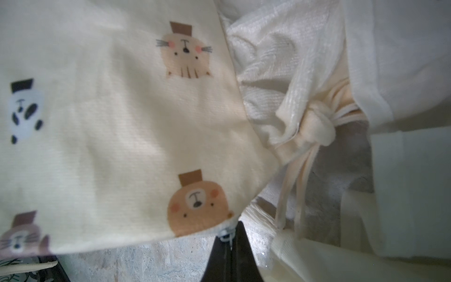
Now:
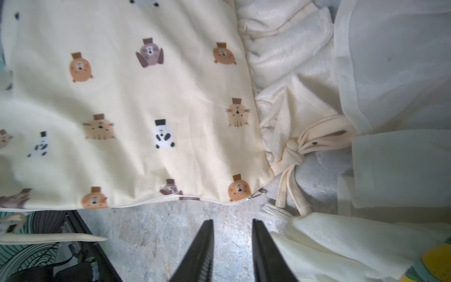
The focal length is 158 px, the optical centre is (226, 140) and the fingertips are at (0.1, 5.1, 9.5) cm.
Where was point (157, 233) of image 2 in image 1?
[117, 254]
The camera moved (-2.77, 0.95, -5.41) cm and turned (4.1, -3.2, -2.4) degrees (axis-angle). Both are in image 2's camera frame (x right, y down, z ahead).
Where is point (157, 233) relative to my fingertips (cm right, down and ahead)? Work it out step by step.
Match in image 1: (117, 254)
Lens distortion: small
Without the rotation = (117, 254) rotated by (-4.1, 3.2, 2.4) degrees = (119, 263)
Shift in x = 119 - 157 = -38 px
Pixels from centre = 119 - 226 = -107 px
Depth = (focal length * move right - pixels from centre * move ahead) / shift = (158 * (-2.77) - (-107) * (-5.41)) / (-38) = (-437.66 - 578.87) / (-38) = -1016.53 / (-38) = 26.8 cm
Right of the camera ~ -11.8 cm
Down from the camera ~ 14.7 cm
From the fingertips = (right, down, depth) - fingertips = (-11.8, 14.7, 26.8) - (0.1, 5.1, 9.5) = (-11.9, 9.6, 17.3) cm
Would the fingertips close on that exact spot? no
